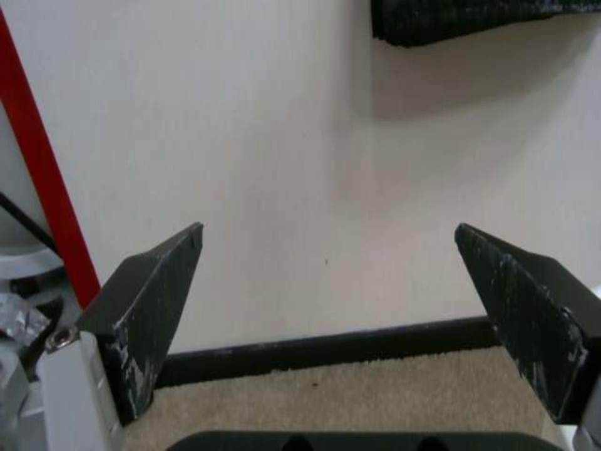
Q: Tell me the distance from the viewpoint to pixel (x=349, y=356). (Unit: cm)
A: 53.0 centimeters.
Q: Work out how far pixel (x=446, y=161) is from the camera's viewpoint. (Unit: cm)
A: 42.0 centimeters.
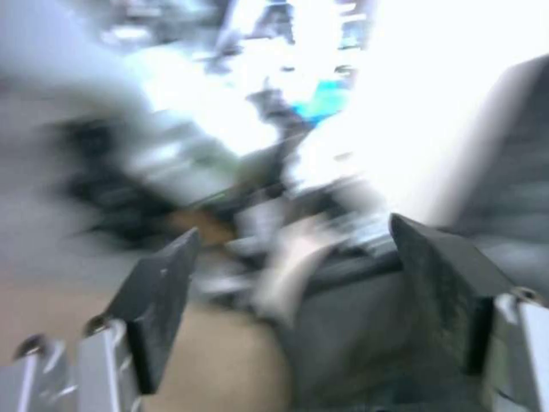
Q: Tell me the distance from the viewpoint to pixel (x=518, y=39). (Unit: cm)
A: 46.9 centimeters.
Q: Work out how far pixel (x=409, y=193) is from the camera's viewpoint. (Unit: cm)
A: 57.1 centimeters.
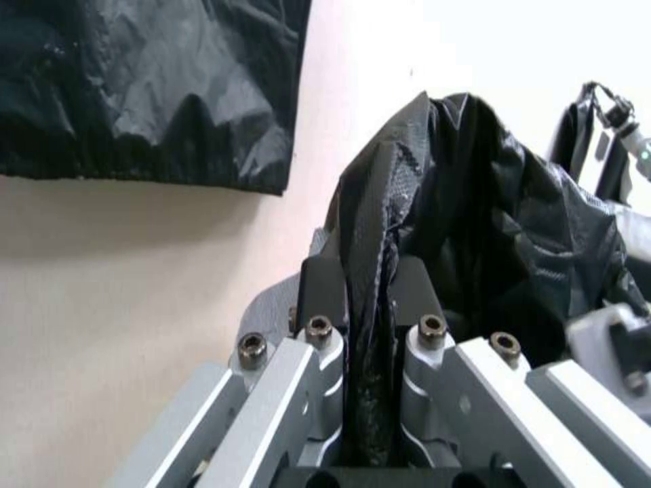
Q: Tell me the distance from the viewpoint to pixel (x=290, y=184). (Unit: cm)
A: 45.4 centimeters.
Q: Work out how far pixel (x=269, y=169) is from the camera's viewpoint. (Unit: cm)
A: 36.1 centimeters.
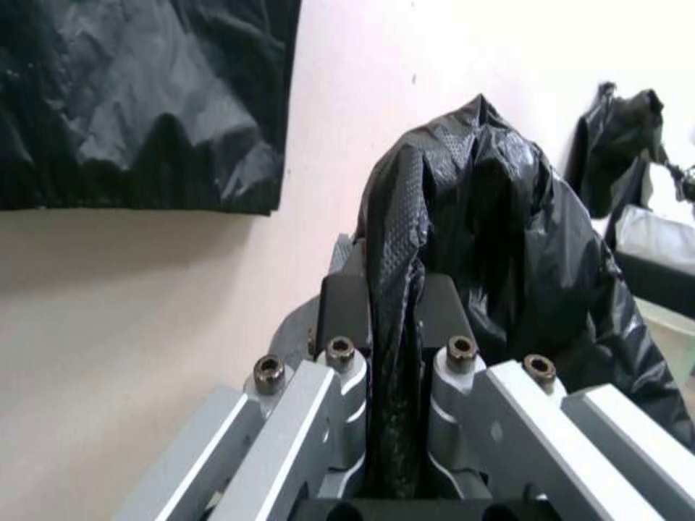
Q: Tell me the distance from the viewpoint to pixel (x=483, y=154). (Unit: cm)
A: 14.6 centimeters.
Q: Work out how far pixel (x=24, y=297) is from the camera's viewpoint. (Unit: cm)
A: 30.4 centimeters.
